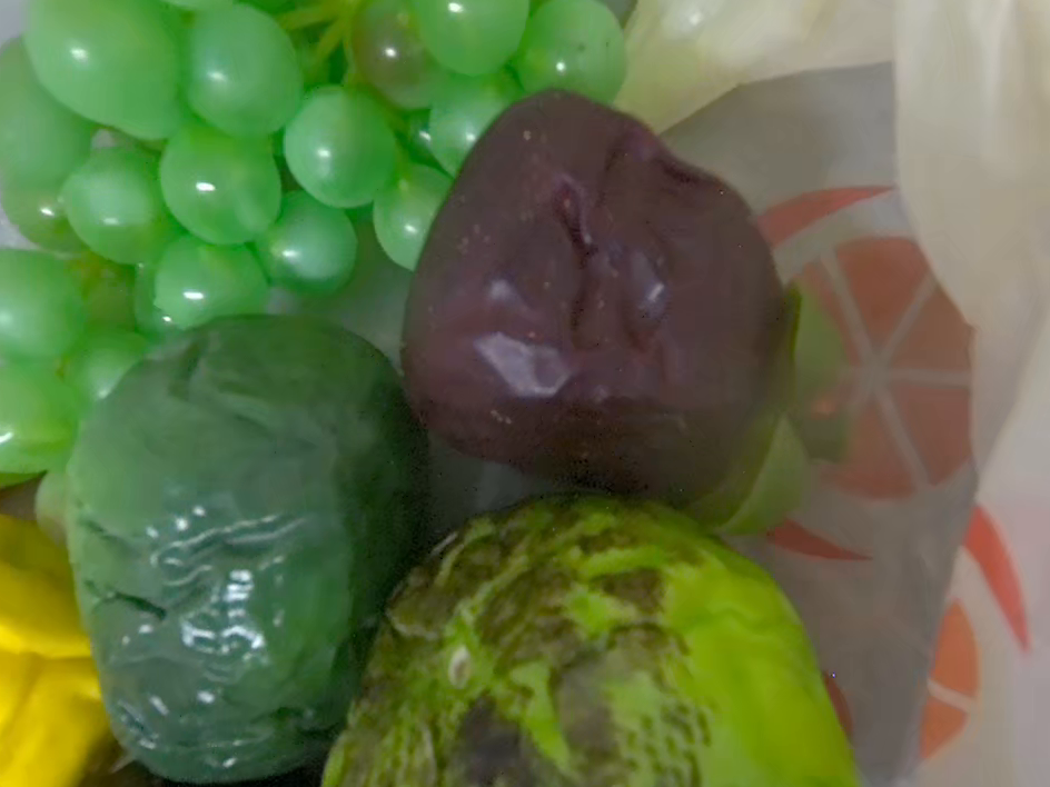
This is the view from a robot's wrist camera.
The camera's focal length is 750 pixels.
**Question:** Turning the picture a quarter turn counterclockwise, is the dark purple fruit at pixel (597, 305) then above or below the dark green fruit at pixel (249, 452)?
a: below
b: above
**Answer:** b

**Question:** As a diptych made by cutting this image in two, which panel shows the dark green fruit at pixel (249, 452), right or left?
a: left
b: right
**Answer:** a

